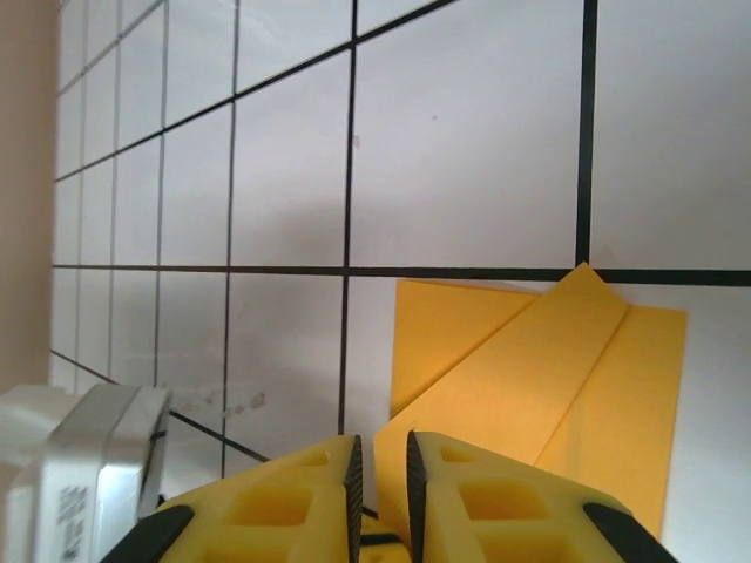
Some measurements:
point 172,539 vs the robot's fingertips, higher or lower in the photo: lower
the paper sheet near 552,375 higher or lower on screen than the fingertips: higher
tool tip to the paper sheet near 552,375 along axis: 4.5 centimeters
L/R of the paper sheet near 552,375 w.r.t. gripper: right
